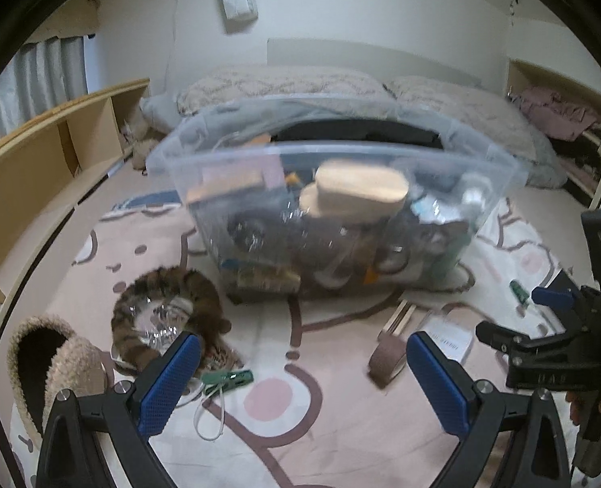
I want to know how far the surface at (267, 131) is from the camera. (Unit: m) 0.361 m
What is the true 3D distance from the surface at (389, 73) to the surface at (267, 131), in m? 0.967 m
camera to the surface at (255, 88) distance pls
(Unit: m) 0.628 m
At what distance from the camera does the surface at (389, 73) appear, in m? 0.916 m
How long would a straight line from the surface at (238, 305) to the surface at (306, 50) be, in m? 1.084 m
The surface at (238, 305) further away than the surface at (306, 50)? no
